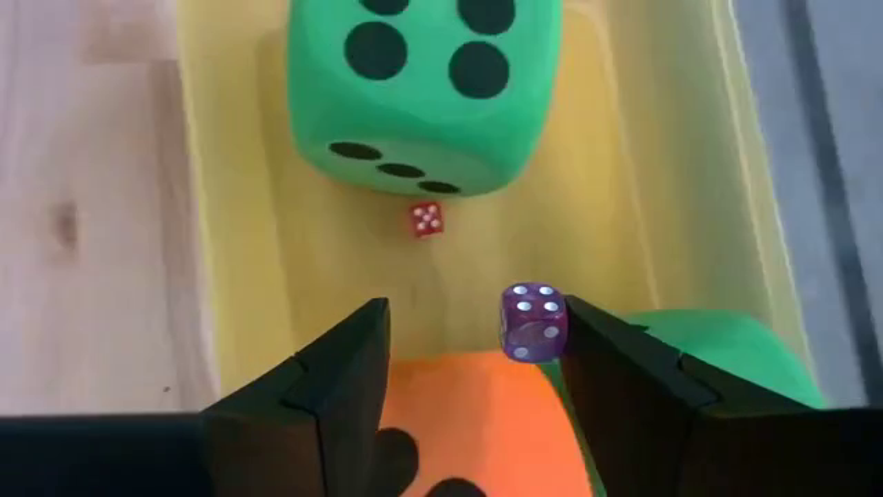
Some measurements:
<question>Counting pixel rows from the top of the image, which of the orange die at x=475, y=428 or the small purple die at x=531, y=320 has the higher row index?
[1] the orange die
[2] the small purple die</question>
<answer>[1] the orange die</answer>
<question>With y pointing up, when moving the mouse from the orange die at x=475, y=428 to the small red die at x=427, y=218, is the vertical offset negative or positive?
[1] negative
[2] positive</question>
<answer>[2] positive</answer>
